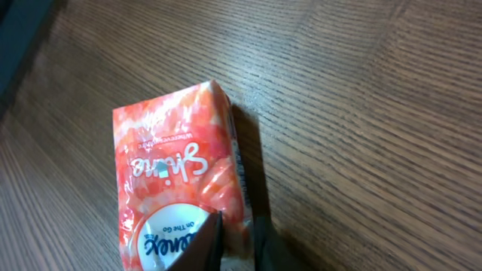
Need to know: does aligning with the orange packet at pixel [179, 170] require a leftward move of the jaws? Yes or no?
yes
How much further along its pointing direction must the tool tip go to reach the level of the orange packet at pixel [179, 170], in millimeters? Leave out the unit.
11
